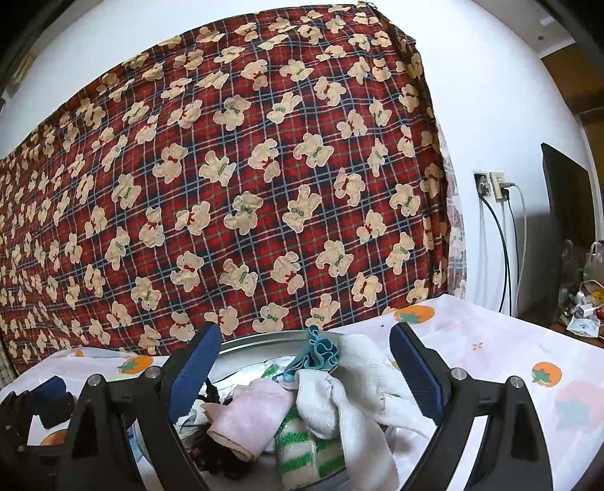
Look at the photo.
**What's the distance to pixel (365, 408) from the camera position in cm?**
12.9 cm

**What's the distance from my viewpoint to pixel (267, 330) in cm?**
44.3 cm

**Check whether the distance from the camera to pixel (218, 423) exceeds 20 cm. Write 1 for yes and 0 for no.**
0

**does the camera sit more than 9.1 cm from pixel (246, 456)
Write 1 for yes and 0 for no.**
1

